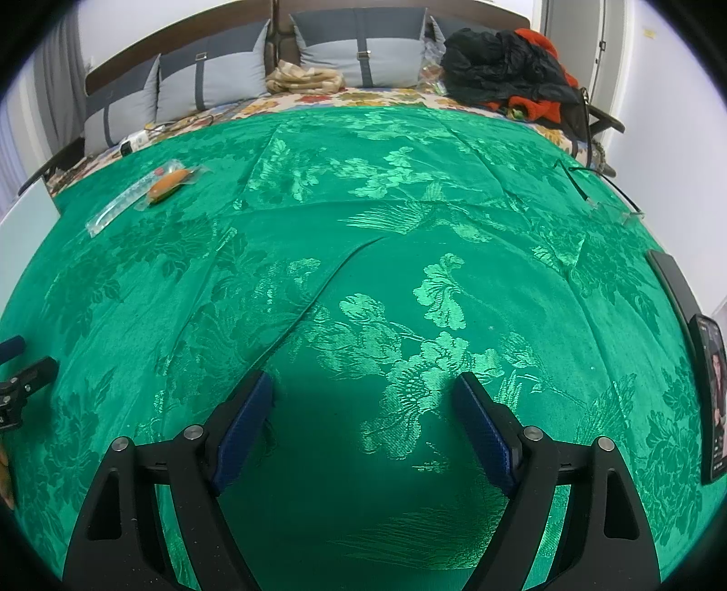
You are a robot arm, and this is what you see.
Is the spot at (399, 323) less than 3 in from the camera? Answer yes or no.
No
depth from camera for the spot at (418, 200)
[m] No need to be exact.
About 0.21 m
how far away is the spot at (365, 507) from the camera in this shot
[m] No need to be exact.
About 0.09 m
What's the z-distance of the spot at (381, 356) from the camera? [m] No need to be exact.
About 0.13 m
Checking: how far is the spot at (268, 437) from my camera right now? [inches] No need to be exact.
About 4 in
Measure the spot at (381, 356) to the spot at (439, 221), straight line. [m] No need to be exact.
About 0.12 m
